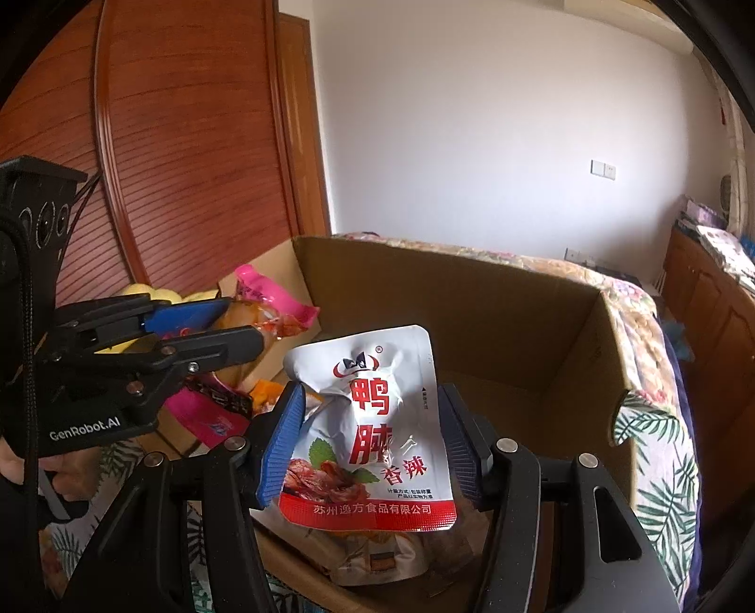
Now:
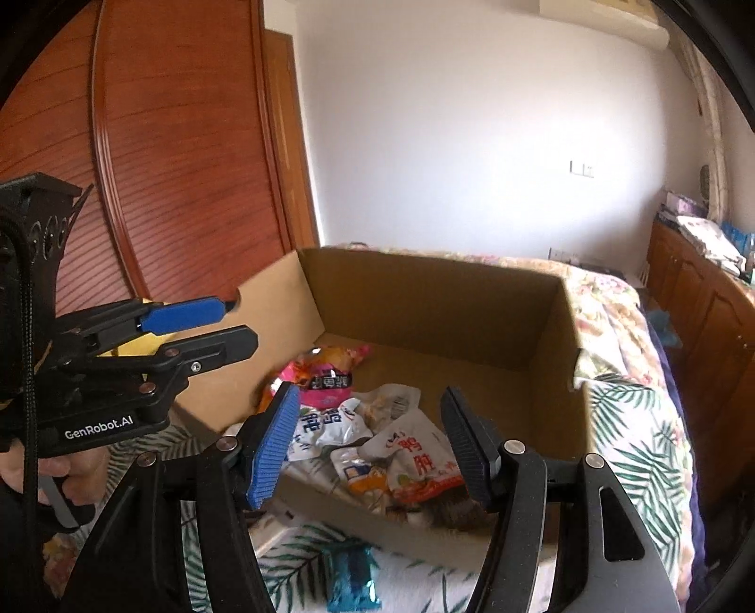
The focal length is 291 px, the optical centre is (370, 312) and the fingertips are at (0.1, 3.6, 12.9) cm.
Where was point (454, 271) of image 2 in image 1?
[469, 269]
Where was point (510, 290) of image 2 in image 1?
[531, 294]
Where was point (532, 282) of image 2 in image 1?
[556, 287]
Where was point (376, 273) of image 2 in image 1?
[382, 268]
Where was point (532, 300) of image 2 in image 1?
[555, 307]
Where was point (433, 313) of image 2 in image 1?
[446, 318]
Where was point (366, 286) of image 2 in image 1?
[369, 283]
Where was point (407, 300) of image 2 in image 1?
[416, 301]
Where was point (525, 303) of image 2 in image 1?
[547, 310]
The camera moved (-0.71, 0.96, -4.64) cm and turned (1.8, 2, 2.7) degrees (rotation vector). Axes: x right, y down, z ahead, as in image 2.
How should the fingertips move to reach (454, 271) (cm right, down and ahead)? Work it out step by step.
Same point in image 1: (469, 269)
Lens distortion: small
With the camera's turn undone = (469, 269) rotated by (-1.8, -2, -2.7) degrees = (456, 274)
Shift in y = 274 - 271 = 3 px, too small to triangulate
Depth by eye ≈ 27.1 cm
Right of the camera ≈ 8.2 cm
Down from the camera ≈ -4.0 cm
Offset = (right, down, depth) - fingertips = (8.2, -4.0, 27.1) - (0.1, 3.6, 12.9) = (8.1, -7.6, 14.2) cm
Would the fingertips close on that exact spot? no
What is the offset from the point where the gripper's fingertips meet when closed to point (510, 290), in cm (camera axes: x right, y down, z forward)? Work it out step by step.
Same point in image 1: (531, 294)
Lens distortion: too large to triangulate
Depth by eye ≈ 25.3 cm
Right of the camera ≈ 13.3 cm
Down from the camera ≈ -2.1 cm
Offset = (right, down, depth) - fingertips = (13.3, -2.1, 25.3) - (0.1, 3.6, 12.9) = (13.2, -5.7, 12.4) cm
Would the fingertips close on that exact spot? no
